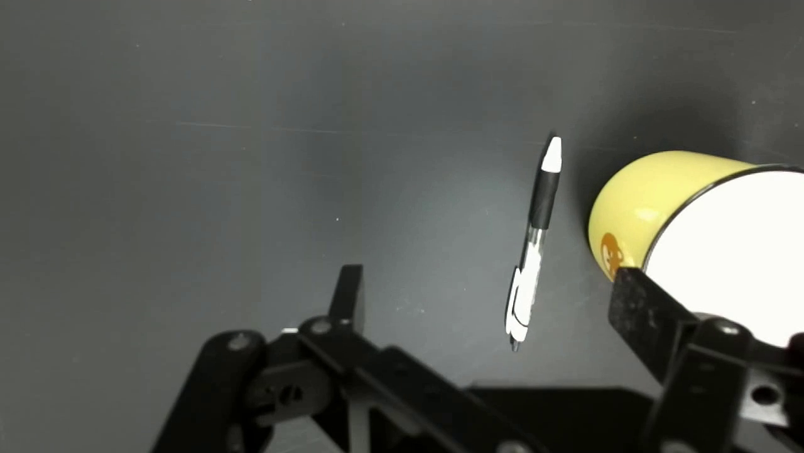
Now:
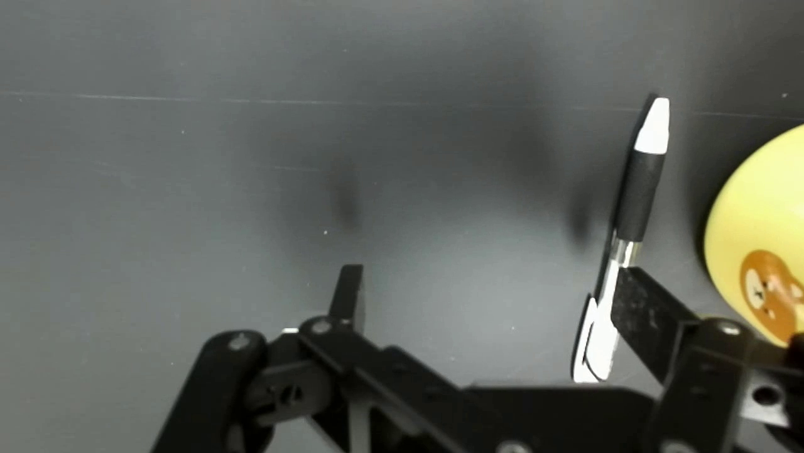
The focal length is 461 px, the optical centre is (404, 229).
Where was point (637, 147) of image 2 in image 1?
[542, 168]
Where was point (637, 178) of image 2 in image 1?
[543, 189]
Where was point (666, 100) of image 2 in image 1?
[559, 139]
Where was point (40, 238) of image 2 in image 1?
[131, 220]
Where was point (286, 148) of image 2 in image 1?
[310, 162]
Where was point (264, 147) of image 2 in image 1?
[295, 161]
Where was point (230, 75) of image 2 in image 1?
[276, 112]
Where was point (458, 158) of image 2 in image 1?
[427, 172]
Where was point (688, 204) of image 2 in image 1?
[576, 203]
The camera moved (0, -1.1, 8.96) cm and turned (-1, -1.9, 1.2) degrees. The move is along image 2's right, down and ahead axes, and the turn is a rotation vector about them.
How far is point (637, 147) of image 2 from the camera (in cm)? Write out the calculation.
Same point in image 1: (542, 168)
Lens distortion: small
Corrected for the turn = (542, 168) rotated by (1, 1.9, -1.2) degrees = (558, 156)
Shift in x = 558 − 637 = -79 px
Pixels from centre = 558 − 404 = 154 px
Depth = (focal length × move right − pixels from centre × move ahead) ÷ shift = (461 × 0 − 154 × 8.96) ÷ (-79) = (0 − 1379.84) ÷ (-79) = -1379.84 ÷ (-79) = 17.5 cm
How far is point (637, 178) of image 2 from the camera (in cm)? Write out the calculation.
Same point in image 1: (543, 189)
Lens distortion: small
Corrected for the turn = (543, 189) rotated by (1, 1.9, -1.2) degrees = (559, 177)
Shift in x = 559 − 637 = -78 px
Pixels from centre = 559 − 404 = 155 px
Depth = (focal length × move right − pixels from centre × move ahead) ÷ shift = (461 × 0 − 155 × 8.96) ÷ (-78) = (0 − 1388.8) ÷ (-78) = -1388.8 ÷ (-78) = 17.8 cm
